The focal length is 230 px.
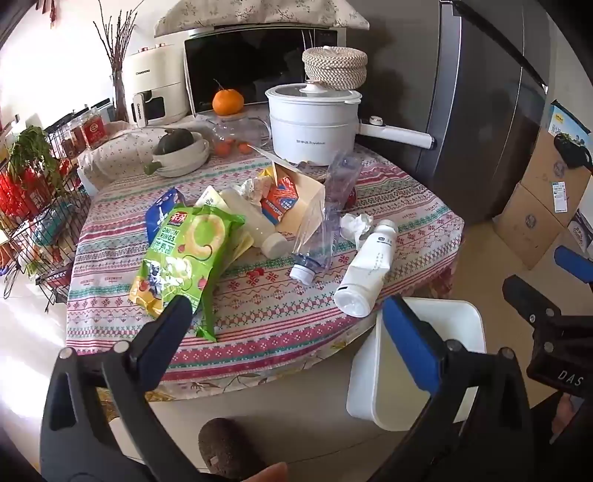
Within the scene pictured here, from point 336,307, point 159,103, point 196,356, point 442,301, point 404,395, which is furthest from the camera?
point 159,103

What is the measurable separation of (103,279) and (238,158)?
446mm

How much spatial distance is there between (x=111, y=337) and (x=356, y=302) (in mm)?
345

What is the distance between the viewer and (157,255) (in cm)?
29.5

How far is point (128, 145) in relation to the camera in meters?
0.570

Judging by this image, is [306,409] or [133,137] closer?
[306,409]

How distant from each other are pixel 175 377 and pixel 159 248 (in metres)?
0.185

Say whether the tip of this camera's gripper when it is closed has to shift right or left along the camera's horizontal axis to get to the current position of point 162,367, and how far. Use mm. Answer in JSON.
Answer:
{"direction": "left", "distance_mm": 52}

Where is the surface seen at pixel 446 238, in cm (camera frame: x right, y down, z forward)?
(29.3, 0.9, 34.4)

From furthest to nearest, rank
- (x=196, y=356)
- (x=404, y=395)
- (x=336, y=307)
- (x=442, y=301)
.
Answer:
(x=404, y=395) > (x=442, y=301) > (x=336, y=307) > (x=196, y=356)

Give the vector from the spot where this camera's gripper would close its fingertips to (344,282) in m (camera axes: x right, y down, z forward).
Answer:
(0.072, 0.027, 0.146)

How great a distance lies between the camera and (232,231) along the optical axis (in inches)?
11.65

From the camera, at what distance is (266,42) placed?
459mm

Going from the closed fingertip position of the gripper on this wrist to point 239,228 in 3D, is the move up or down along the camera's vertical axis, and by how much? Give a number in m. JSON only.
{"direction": "up", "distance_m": 0.043}

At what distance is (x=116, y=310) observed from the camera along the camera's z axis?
26.4cm

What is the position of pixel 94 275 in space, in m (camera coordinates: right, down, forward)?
(-0.355, 0.076, 0.302)

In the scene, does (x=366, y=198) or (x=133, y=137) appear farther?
(x=133, y=137)

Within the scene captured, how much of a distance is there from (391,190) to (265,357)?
0.413m

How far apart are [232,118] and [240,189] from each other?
219 mm

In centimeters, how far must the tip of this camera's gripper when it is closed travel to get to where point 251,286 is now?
19.1

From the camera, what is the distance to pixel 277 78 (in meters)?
0.557

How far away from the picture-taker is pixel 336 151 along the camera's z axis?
1.633 feet

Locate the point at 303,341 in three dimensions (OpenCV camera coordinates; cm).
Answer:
(2.0, 13.5, 26.5)

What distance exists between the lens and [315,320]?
276 millimetres

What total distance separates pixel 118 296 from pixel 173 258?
0.135m

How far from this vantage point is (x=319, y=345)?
27.5 cm
